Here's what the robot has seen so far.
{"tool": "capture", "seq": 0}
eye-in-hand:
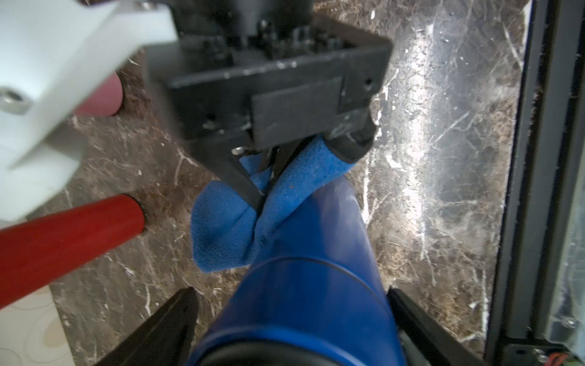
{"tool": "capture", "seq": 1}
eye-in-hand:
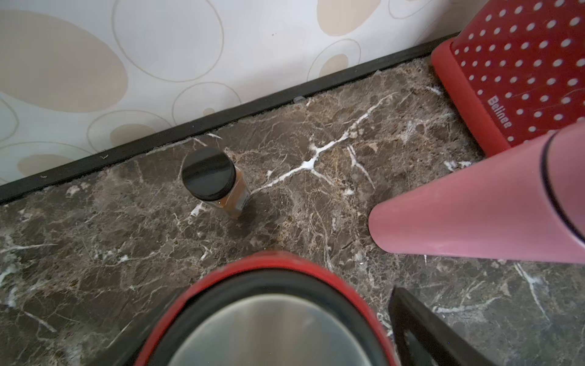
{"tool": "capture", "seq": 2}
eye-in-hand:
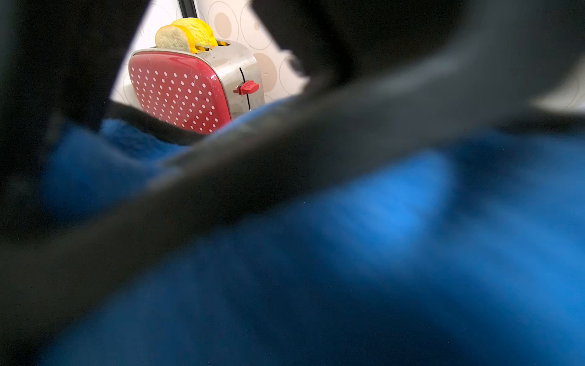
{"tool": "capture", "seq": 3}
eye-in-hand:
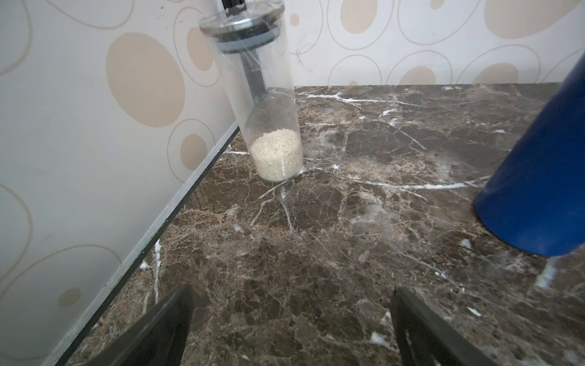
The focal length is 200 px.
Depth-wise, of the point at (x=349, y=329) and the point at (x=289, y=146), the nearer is the point at (x=349, y=329).
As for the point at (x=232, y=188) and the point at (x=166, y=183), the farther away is the point at (x=166, y=183).
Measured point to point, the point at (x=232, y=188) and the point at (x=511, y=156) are 0.259 metres apart.
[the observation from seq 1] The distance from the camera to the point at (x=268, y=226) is 0.268 metres.
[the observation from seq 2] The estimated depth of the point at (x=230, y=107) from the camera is 0.404 metres.
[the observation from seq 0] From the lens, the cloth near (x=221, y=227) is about 0.138 metres away.
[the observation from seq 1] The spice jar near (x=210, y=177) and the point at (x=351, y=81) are 0.289 metres apart.
